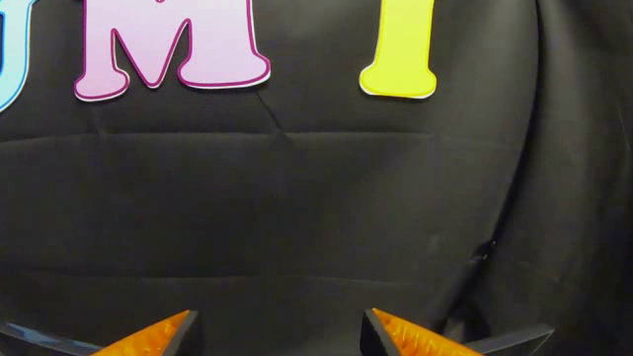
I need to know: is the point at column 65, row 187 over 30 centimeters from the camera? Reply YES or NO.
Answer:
YES
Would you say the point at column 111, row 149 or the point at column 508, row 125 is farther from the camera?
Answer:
the point at column 508, row 125
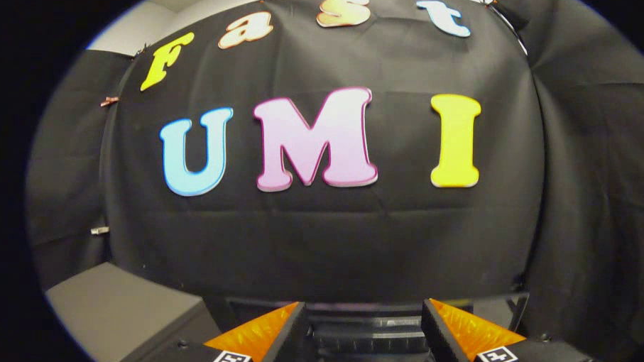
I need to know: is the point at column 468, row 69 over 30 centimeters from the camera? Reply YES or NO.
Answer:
YES
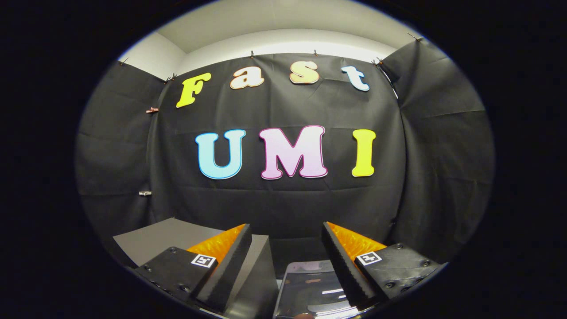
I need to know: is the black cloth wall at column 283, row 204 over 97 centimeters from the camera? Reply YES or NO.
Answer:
NO
